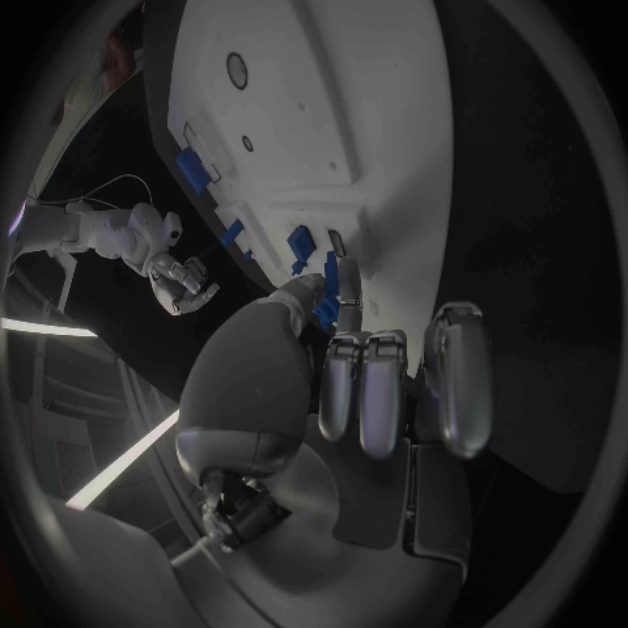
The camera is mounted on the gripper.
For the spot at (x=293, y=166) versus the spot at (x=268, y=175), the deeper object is the spot at (x=268, y=175).
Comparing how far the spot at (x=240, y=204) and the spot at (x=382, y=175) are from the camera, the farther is the spot at (x=240, y=204).
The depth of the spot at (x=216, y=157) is 14.5 cm.
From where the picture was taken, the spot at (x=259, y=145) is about 10.6 cm away.
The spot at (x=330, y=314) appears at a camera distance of 24.2 cm.
